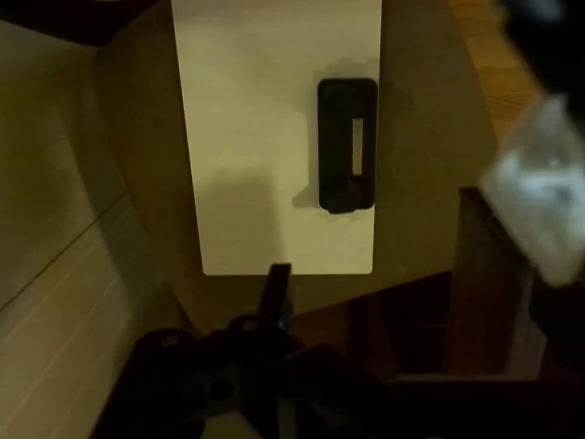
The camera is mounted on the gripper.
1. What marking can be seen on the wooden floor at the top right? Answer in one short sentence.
The floor shows thin lines between its wooden boards.
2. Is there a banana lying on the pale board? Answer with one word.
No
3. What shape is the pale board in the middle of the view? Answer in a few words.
A rectangle with rounded corners
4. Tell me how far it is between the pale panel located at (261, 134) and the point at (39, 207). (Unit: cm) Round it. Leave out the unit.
31
